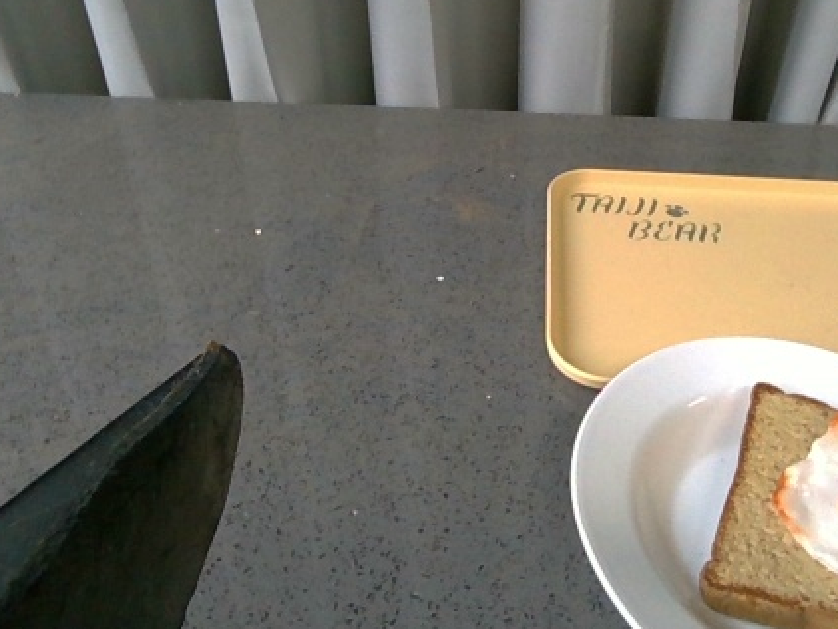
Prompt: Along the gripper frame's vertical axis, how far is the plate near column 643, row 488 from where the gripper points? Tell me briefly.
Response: Go 8.8 in down.

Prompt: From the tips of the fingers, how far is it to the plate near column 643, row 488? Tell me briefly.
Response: 11.4 in away.

